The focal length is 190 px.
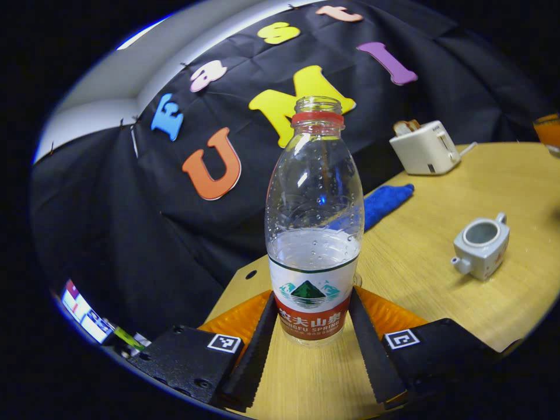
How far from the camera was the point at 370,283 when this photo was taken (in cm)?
21.8

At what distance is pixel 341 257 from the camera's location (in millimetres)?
90

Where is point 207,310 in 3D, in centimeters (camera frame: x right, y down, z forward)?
(-35.6, 50.7, 69.8)

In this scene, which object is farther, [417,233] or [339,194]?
[417,233]

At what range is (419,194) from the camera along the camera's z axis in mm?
357

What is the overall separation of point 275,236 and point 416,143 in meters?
0.508

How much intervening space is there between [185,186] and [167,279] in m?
0.458

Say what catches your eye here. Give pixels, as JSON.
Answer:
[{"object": "grey-white teapot", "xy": [481, 245]}, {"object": "clear water bottle", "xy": [314, 233]}]

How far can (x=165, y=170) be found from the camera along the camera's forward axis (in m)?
0.741

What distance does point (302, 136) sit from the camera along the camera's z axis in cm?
9.3

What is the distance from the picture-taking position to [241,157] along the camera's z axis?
643 millimetres

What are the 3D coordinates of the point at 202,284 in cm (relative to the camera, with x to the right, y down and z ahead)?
(-37.3, 37.8, 75.0)

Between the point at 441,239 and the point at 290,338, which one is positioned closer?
the point at 290,338

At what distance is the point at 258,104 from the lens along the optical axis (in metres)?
0.575

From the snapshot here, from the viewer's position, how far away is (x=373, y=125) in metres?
0.537

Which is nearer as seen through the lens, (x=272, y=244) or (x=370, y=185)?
(x=272, y=244)

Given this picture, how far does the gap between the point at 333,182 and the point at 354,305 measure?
97 mm

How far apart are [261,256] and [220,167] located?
433 millimetres
